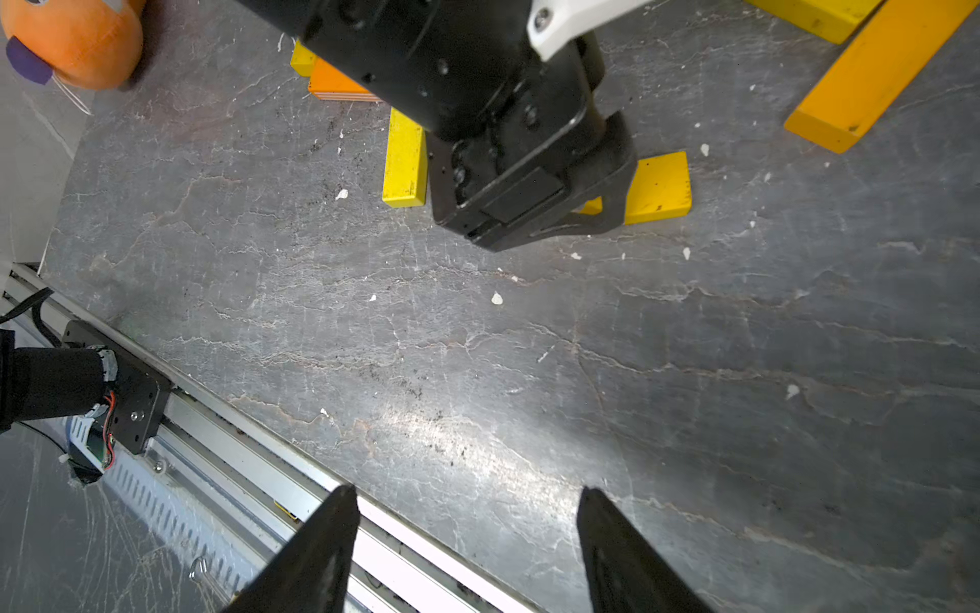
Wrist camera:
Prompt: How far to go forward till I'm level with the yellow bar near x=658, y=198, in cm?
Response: roughly 13.1cm

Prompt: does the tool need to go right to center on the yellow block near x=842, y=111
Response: yes

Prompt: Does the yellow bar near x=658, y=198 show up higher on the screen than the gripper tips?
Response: yes

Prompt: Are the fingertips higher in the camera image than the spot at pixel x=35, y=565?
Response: yes

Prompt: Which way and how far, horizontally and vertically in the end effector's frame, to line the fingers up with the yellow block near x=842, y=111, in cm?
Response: right: 17.5cm and up: 9.2cm

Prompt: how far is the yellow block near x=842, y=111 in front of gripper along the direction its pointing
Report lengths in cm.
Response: roughly 12.3cm

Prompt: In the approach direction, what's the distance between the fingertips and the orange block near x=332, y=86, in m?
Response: roughly 0.271m

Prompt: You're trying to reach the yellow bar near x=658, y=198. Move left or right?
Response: right

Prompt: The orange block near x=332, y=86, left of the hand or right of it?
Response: left

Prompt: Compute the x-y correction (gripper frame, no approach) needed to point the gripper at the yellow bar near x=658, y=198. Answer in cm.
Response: right: 10.1cm and up: 5.3cm

